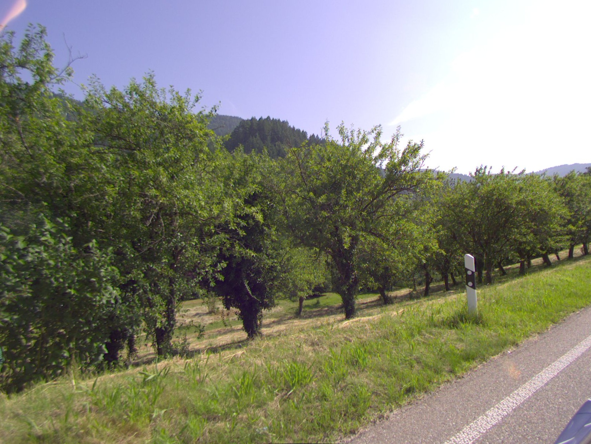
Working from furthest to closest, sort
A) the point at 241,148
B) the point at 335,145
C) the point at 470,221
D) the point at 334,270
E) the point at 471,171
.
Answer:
1. the point at 470,221
2. the point at 471,171
3. the point at 241,148
4. the point at 334,270
5. the point at 335,145

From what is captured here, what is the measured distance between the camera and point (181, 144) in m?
6.87

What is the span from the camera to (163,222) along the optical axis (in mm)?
6747

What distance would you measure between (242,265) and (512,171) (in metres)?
12.5

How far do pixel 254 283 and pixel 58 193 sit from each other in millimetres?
7763

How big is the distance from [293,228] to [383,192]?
2631 mm

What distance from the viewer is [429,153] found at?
369 inches

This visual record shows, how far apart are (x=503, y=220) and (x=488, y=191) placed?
1.87 metres

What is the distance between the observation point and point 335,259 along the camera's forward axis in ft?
33.4

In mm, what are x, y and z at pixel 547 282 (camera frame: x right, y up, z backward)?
(6119, -1416, -8742)

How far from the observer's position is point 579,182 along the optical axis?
21455 millimetres

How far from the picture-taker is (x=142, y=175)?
628 centimetres

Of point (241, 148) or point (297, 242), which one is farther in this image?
point (241, 148)

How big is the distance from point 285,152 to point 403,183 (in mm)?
3353

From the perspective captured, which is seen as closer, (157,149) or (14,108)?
(14,108)

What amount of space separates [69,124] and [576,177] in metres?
28.0

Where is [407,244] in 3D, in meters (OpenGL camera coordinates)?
(3.46, -0.65, -11.20)

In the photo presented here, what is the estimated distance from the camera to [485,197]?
15.7 m

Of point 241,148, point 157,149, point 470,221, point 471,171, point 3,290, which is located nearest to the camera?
point 3,290

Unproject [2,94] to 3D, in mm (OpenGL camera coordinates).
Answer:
(-3936, 1648, -5027)

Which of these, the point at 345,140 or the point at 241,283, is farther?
the point at 241,283

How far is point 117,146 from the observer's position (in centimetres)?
788

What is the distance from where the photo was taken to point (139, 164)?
6832mm
